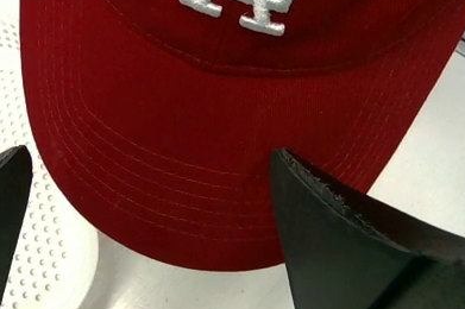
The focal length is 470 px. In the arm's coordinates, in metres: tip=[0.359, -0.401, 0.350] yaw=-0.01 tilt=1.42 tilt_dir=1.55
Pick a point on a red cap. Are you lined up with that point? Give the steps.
Red cap: pixel (310, 2)
Spot straight below the gripper: (152, 180)
Offset right in the image ≈ 0.041 m
Offset up in the image ≈ 0.023 m
Image right, in the arm's axes = (cos(yaw), sin(yaw)) = (cos(-0.01), sin(-0.01)) = (1.000, -0.010)
Image up, in the arm's axes = (-sin(yaw), cos(yaw)) = (0.010, 1.000)
Move = offset right × image right + offset up × image up = 0.041 × (1.000, -0.010) + 0.023 × (0.010, 1.000) = (0.041, 0.023) m
Goal = tip + move = (0.359, -0.401) + (0.041, 0.023) = (0.400, -0.378) m
Length of the move = √(0.041² + 0.023²) = 0.047 m
Lined up (within 0.02 m)? 0.047 ≥ 0.02, so no
